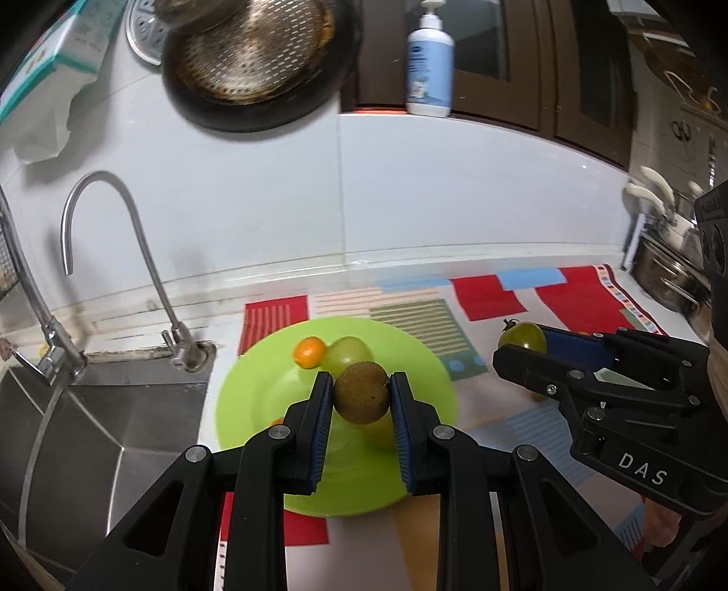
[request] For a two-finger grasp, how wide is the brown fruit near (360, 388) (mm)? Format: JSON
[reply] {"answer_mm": 23}
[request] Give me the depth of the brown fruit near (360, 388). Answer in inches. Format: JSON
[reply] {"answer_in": 4.3}
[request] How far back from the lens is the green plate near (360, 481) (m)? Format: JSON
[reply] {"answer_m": 0.183}
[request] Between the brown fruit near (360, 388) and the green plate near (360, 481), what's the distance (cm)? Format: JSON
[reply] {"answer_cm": 12.3}
